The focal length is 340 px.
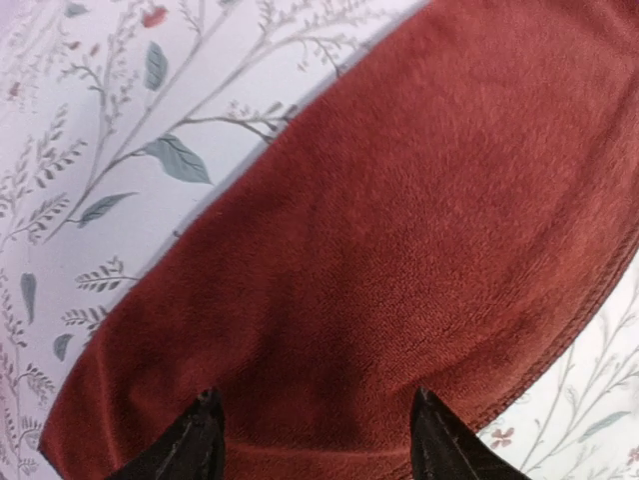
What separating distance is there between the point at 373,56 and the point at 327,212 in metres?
0.068

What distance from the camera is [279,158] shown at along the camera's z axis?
0.408 feet

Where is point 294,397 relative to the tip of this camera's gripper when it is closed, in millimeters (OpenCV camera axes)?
(-9, 10, 26)

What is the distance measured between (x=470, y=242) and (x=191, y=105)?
12.8cm

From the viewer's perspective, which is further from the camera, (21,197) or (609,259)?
(21,197)

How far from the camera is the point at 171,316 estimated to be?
0.127 m

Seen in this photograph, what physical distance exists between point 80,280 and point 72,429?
0.291 feet

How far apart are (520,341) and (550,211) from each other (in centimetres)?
5.1

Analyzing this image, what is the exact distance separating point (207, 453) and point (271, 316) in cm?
5.5

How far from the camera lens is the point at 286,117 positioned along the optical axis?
0.432 feet

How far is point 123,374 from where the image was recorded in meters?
0.129

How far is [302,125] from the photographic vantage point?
0.126 m

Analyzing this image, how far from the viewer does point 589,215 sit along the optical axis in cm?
10.6

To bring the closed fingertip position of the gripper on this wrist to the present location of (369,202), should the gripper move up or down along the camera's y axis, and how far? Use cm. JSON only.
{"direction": "up", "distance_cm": 6.3}

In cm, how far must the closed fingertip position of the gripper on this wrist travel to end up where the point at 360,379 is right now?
2.8

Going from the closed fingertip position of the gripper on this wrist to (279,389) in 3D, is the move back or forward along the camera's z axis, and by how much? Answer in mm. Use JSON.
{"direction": "forward", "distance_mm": 27}

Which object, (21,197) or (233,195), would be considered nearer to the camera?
(233,195)

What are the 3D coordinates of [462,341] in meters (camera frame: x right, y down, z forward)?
(0.053, 0.039, 0.112)

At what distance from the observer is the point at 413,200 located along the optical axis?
116mm

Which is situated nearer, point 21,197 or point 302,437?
point 302,437

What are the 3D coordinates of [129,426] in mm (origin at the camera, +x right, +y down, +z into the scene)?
(-89, 90, 127)

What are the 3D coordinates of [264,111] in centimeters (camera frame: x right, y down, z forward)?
(-2.2, -5.1, 13.3)

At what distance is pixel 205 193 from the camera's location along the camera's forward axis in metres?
0.135

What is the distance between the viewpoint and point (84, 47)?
0.149 meters

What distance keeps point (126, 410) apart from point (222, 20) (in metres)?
0.190
